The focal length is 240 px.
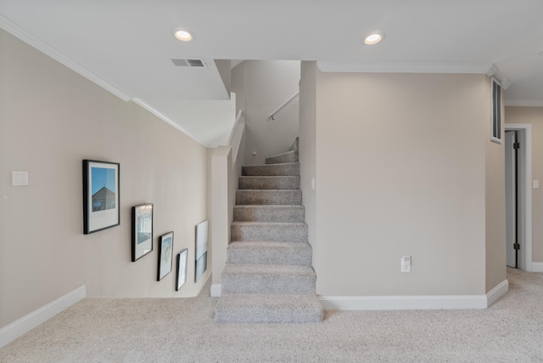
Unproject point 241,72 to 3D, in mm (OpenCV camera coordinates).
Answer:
(-561, -2022, 4457)

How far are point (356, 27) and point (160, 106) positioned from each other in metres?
2.64

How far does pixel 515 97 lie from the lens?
9.59 feet

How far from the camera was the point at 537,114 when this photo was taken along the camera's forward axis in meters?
3.08

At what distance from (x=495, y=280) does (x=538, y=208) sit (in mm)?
1577

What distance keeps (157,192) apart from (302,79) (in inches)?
100

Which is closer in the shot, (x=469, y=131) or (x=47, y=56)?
(x=47, y=56)

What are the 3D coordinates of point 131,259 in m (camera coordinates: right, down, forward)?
(-1.67, 0.94, 2.87)

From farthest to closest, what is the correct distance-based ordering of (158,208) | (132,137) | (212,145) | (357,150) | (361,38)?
(212,145)
(158,208)
(132,137)
(357,150)
(361,38)

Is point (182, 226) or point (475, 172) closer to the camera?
point (475, 172)

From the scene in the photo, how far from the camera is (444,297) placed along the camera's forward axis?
86.4 inches

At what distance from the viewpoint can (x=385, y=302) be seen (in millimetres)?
2176

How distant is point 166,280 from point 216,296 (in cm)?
184

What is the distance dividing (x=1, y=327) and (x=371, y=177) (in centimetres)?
295

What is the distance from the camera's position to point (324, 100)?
2.20 metres

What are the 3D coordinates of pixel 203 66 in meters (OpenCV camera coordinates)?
(-0.61, -1.03, 2.15)

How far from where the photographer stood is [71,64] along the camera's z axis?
2025mm

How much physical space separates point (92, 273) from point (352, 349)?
7.86ft

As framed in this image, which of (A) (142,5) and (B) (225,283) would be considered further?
(B) (225,283)

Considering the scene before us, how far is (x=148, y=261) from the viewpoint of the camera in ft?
10.7

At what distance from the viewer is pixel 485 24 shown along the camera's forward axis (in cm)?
161

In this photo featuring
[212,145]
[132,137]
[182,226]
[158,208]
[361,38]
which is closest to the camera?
[361,38]

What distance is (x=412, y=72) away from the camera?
2.19m
